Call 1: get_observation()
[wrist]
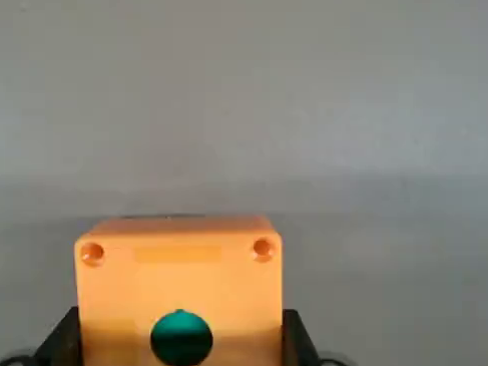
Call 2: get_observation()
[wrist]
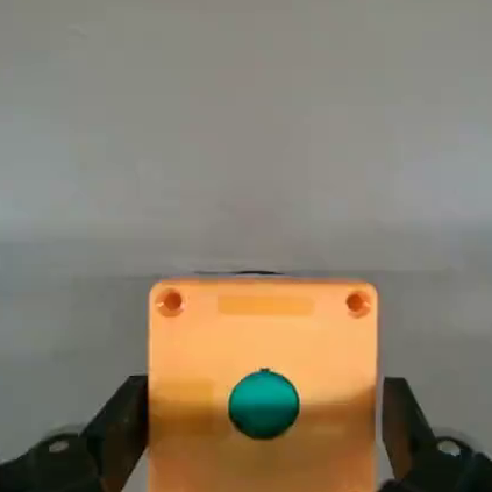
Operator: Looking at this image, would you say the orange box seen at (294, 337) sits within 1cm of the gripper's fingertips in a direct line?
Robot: nope
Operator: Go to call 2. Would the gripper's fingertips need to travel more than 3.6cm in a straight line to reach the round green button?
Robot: nope
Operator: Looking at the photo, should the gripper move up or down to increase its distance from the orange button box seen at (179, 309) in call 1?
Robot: down
